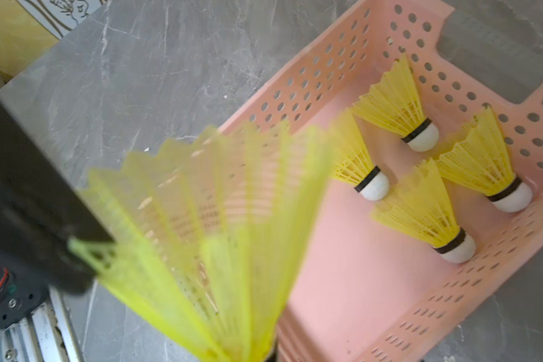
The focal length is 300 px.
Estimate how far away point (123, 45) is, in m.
0.452
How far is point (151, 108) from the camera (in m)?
0.405
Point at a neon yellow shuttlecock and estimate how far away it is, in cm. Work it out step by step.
Location: (390, 108)
Edge pixels: (376, 84), (436, 141)
Apparent size = √((436 - 376)² + (141 - 84)²) = 83 px
Physical size ≈ 7.7 cm
Distance = focal length · physical size / apparent size = 300 · 7.7 / 83 = 27.8 cm
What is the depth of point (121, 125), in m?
0.410
